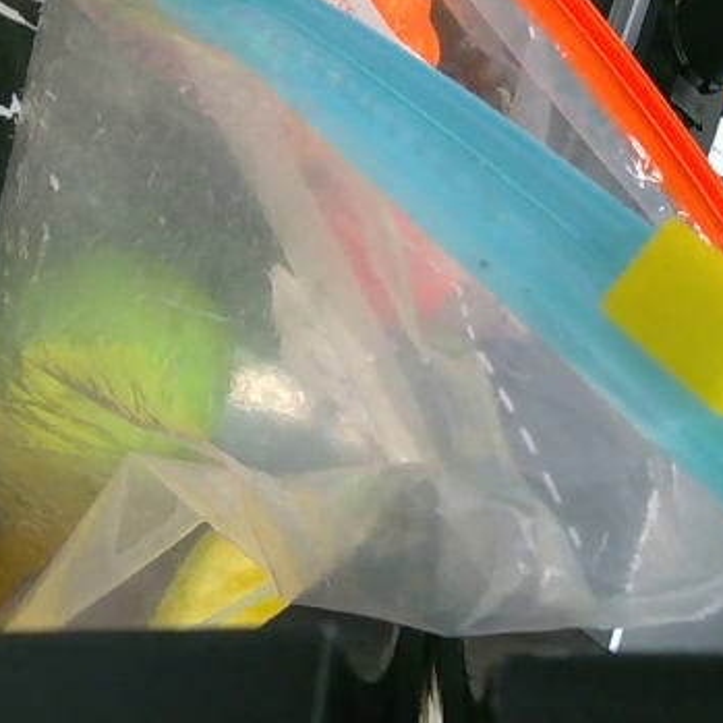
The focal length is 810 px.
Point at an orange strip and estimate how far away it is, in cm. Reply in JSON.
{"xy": [579, 30], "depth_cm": 17.4}
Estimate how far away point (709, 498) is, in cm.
6.5
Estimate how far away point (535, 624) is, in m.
0.07
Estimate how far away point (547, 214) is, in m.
0.07
